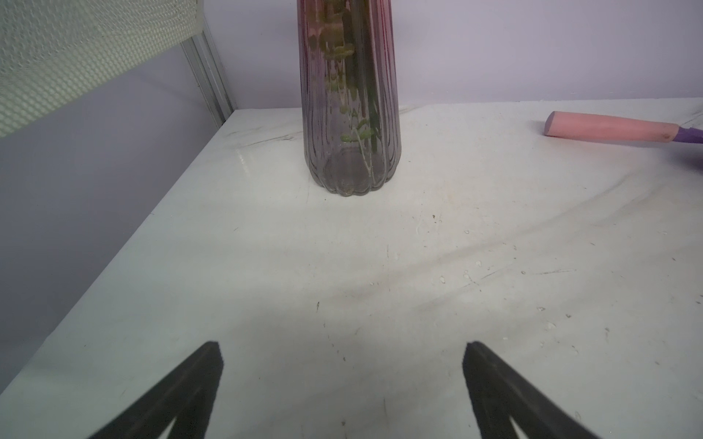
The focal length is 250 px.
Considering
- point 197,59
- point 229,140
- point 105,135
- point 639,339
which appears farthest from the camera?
point 197,59

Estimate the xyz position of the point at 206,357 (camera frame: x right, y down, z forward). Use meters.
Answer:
(-0.048, 0.045, 0.084)

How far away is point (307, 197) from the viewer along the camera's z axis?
0.267 m

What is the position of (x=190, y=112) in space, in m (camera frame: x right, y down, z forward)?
(-0.244, -0.153, 0.386)

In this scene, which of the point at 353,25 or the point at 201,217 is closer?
the point at 353,25

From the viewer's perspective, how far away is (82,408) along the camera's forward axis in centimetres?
15.5

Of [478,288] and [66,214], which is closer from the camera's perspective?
[478,288]

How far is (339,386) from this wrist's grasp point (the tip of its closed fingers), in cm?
7.2

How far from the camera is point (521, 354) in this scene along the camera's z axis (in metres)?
0.153

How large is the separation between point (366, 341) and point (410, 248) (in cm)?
8.1

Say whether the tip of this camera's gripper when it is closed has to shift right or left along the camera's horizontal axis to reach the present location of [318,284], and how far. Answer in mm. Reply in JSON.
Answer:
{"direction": "left", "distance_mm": 22}

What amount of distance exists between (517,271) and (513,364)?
66 millimetres

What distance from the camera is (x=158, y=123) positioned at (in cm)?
33.0

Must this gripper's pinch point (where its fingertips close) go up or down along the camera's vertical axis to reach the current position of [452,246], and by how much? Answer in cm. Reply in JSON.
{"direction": "up", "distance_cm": 2.7}

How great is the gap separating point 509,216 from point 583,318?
8.9cm

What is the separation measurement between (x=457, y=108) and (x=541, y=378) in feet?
1.084

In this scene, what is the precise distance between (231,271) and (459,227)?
20.4cm

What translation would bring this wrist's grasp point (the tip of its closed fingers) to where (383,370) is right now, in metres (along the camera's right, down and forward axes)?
(0.023, 0.039, 0.059)

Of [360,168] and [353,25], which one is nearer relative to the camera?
[353,25]

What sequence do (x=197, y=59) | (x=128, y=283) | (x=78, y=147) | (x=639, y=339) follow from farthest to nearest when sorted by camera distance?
(x=197, y=59)
(x=78, y=147)
(x=128, y=283)
(x=639, y=339)

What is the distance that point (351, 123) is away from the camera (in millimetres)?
221

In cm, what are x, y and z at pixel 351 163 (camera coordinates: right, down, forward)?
(0.5, -4.8, 24.1)

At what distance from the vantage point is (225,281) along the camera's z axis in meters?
0.206

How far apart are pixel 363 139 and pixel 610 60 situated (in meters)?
0.386

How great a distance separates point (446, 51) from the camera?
36.2 cm

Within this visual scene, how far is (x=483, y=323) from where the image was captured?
0.548ft

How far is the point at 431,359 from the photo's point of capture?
0.511ft
